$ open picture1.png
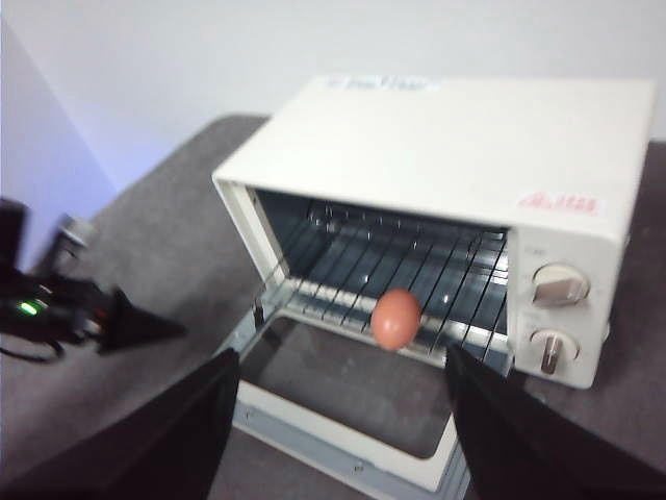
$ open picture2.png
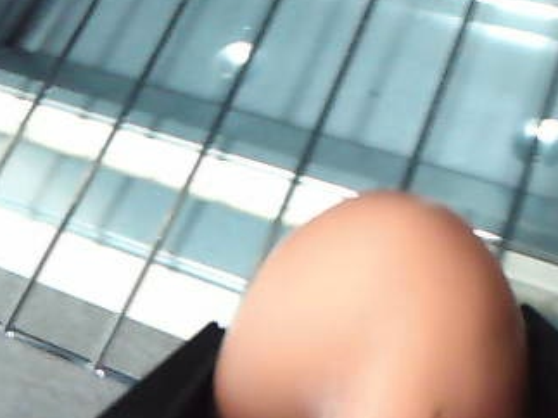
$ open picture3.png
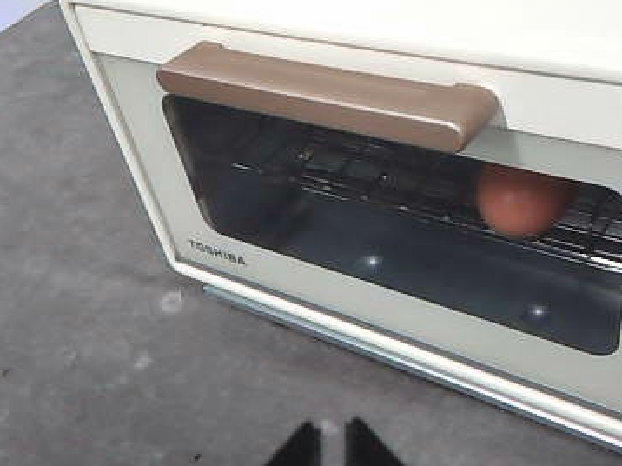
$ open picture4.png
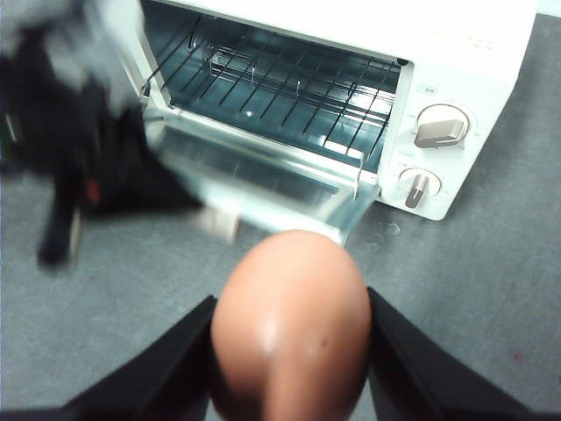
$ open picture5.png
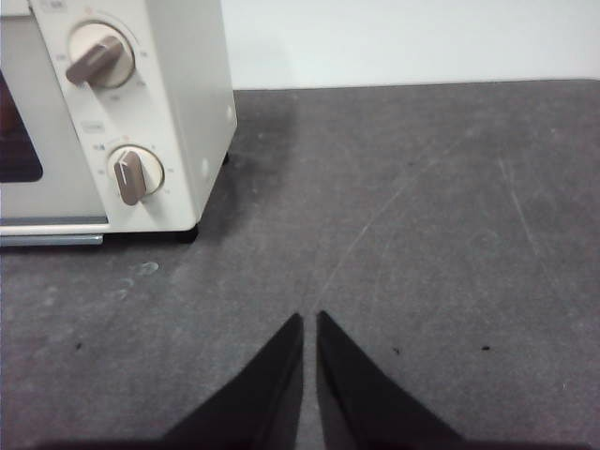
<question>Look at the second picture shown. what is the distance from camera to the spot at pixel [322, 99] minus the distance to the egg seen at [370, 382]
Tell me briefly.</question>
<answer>15 centimetres, approximately.</answer>
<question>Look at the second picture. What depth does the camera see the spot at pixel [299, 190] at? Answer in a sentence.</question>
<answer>Its depth is about 22 centimetres.</answer>
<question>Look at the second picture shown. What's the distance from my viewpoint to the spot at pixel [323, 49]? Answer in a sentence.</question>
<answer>That's 25 centimetres.</answer>
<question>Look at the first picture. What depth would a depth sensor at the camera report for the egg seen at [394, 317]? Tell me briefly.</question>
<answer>Looks like 43 centimetres.</answer>
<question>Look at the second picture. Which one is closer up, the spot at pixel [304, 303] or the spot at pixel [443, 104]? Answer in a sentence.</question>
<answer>The nearer one is the spot at pixel [304, 303].</answer>
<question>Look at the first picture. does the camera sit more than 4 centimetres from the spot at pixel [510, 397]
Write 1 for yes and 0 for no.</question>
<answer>1</answer>
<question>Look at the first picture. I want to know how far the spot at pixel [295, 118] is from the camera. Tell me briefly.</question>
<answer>51 centimetres from the camera.</answer>
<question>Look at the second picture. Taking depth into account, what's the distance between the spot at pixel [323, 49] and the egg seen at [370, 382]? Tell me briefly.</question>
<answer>approx 17 centimetres</answer>
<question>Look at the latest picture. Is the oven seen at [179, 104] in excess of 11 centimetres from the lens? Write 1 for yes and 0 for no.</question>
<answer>1</answer>
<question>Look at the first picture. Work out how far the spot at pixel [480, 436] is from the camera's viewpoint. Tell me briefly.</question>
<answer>10 centimetres.</answer>
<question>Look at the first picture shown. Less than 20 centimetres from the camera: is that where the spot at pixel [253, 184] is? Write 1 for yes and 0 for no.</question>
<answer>0</answer>
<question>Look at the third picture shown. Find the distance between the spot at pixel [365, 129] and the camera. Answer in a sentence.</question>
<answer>I'd estimate 27 centimetres.</answer>
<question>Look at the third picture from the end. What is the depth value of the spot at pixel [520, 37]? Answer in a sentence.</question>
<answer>It's roughly 26 centimetres from the lens.</answer>
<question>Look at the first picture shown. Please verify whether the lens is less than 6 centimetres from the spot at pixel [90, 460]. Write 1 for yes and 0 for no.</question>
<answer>0</answer>
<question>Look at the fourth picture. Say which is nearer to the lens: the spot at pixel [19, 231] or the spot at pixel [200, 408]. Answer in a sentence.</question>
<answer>The spot at pixel [200, 408] is closer.</answer>
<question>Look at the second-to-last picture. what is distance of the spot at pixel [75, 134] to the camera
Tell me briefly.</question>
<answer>Close to 24 centimetres.</answer>
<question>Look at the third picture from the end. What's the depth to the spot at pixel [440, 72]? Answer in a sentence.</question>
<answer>That's 27 centimetres.</answer>
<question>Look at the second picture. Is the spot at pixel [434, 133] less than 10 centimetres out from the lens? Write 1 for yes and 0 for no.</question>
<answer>0</answer>
